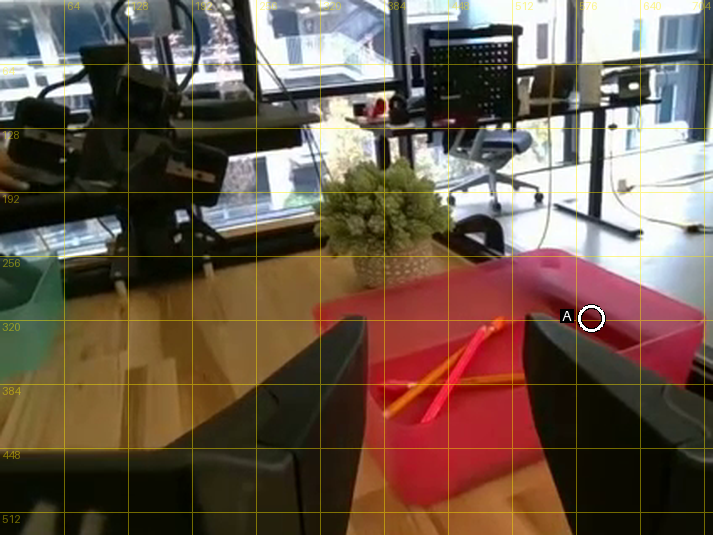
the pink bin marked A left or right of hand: Right
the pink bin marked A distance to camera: 51 cm
